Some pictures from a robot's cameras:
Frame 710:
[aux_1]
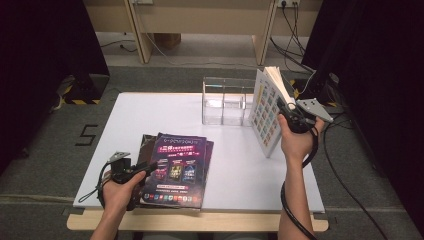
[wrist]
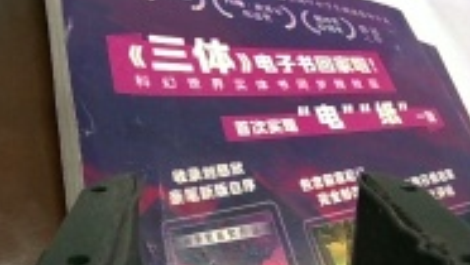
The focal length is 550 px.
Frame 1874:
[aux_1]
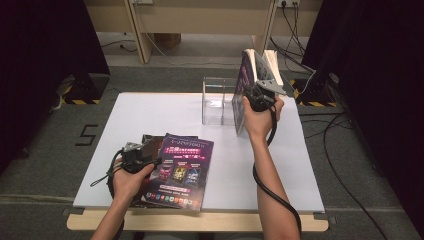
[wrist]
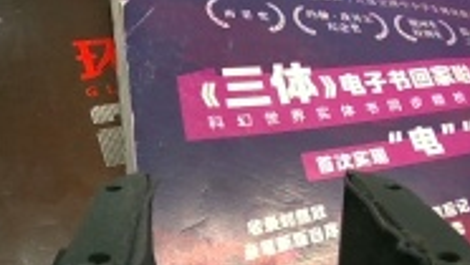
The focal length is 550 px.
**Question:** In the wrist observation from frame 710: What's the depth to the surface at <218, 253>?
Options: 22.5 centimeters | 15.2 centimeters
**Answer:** 15.2 centimeters

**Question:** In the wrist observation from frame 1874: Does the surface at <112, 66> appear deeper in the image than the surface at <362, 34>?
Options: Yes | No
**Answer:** No

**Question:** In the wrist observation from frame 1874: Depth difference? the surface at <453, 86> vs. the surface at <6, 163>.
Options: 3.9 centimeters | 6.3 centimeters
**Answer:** 6.3 centimeters

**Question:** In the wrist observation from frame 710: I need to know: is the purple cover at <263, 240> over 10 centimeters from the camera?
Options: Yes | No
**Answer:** Yes

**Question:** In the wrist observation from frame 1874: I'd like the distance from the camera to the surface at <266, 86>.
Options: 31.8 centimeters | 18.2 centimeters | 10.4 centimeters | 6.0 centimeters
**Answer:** 18.2 centimeters

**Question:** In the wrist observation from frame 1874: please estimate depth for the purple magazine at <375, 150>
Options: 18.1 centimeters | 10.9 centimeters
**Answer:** 18.1 centimeters

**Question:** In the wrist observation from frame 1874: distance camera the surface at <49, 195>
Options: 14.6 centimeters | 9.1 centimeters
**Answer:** 14.6 centimeters

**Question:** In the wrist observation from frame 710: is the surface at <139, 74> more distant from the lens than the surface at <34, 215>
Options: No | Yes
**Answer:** Yes

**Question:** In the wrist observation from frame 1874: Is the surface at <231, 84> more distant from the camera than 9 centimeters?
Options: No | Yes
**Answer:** Yes

